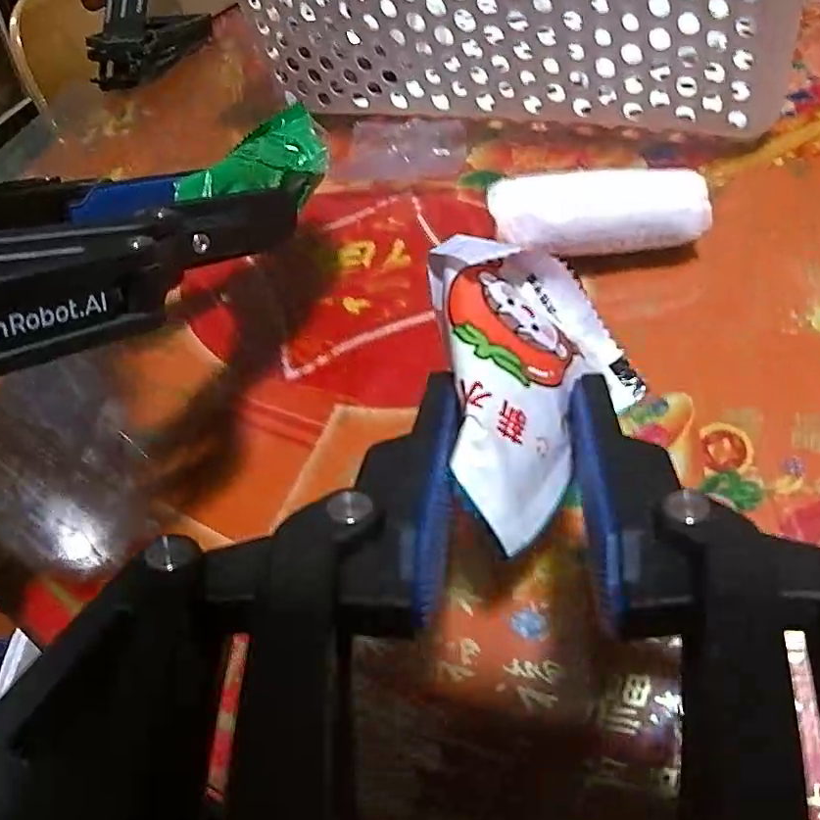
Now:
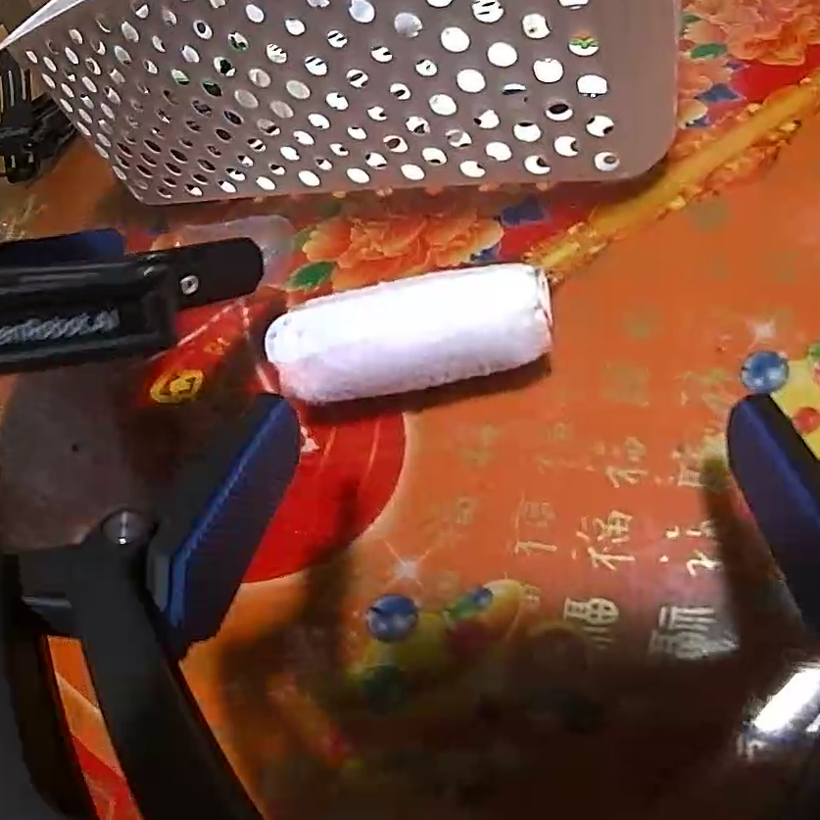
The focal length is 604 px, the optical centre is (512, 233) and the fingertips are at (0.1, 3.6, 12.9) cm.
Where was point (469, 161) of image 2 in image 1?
[633, 104]
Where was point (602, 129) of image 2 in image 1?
[741, 96]
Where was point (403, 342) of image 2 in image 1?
[606, 210]
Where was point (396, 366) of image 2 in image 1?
[599, 228]
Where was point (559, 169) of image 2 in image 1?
[701, 121]
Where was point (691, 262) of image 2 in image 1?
[792, 198]
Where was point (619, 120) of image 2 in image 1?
[753, 91]
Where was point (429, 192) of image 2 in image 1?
[579, 131]
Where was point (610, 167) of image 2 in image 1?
[739, 125]
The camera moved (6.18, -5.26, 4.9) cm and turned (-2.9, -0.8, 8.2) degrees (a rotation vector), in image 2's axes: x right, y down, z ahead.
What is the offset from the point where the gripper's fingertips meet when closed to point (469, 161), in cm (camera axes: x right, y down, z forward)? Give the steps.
In image 1: (633, 104)
Lens distortion: small
Without the rotation = (633, 104) rotated by (2.9, 0.8, -8.2) degrees = (621, 54)
Parallax in x = 621 - 469 = 152 px
Pixels from centre = 621 - 512 = 109 px
Depth = (focal length * move right - pixels from centre * move ahead) / parallax = (604 * 6.18 - 109 * 4.9) / 152 = (3732.72 - 534.1) / 152 = 3198.62 / 152 = 21.0 cm
Right of the camera = (x - centre x) * depth / focal length = (469 - 512) * 21.0 / 604 = -1.5 cm
Down from the camera = (y - centre y) * depth / focal length = (161 - 233) * 21.0 / 604 = -2.5 cm
From the fingertips = (right, down, depth) - fingertips = (-1.5, -2.5, 21.0) - (0.1, 3.6, 12.9) = (-1.6, -6.1, 8.1) cm
Between the fingers? no
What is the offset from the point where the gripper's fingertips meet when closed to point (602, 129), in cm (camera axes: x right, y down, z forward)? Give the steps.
In image 1: (741, 96)
Lens distortion: too large to triangulate
Estimated depth ≈ 18.8 cm
Right of the camera = (x - centre x) * depth / focal length = (602 - 512) * 18.8 / 604 = 2.8 cm
Down from the camera = (y - centre y) * depth / focal length = (129 - 233) * 18.8 / 604 = -3.2 cm
From the fingertips = (right, down, depth) - fingertips = (2.8, -3.2, 18.8) - (0.1, 3.6, 12.9) = (2.7, -6.8, 5.9) cm
Between the fingers? no
